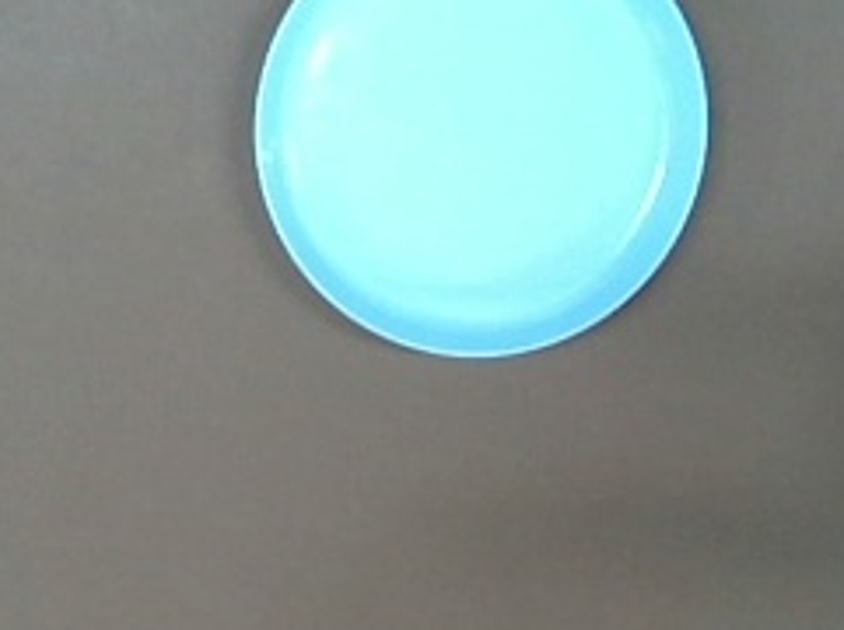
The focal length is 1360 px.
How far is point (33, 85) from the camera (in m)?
0.574
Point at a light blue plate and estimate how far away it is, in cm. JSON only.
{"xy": [481, 78], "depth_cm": 56.3}
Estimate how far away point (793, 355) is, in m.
0.595
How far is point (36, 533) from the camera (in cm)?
62.3
